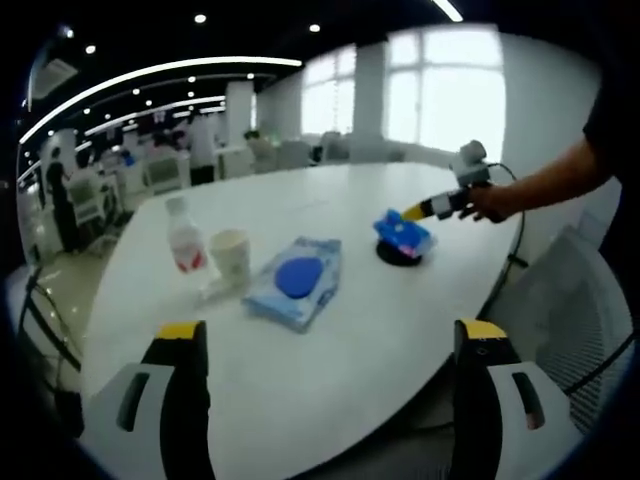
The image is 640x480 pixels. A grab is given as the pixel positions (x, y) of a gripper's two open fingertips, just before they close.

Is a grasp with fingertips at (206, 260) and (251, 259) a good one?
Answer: Yes

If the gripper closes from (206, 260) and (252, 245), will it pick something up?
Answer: Yes

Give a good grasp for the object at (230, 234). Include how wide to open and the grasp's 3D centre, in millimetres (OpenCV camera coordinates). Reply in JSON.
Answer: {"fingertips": [[207, 259], [255, 247]], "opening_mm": 90, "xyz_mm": [-168, 33, 337]}

